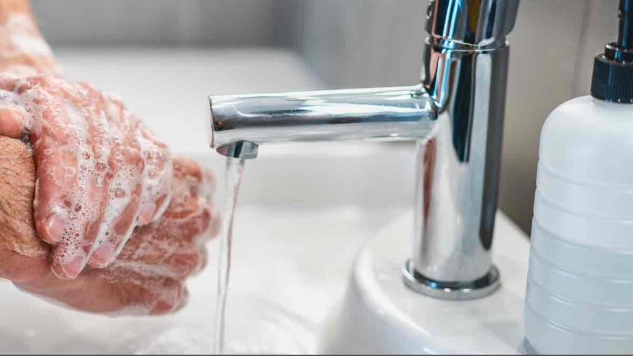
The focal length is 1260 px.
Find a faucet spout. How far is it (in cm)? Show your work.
Position in the image: (319, 117)
Edge pixels: (211, 124), (436, 110)
Apparent span = √((436 − 211)² + (124 − 110)²) = 225 px
Physical span ≈ 11.5 cm
Depth = focal length × physical span / apparent span = 1260 × 11.5 / 225 = 64.4 cm
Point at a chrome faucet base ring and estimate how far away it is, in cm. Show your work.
Position in the image: (450, 286)
Edge pixels: (405, 281), (497, 287)
Apparent span = √((497 − 405)² + (287 − 281)²) = 92 px
Physical span ≈ 5.2 cm
Depth = focal length × physical span / apparent span = 1260 × 5.2 / 92 = 71.2 cm
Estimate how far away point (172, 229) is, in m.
0.686
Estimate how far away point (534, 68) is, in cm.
74.8
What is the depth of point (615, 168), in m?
0.576
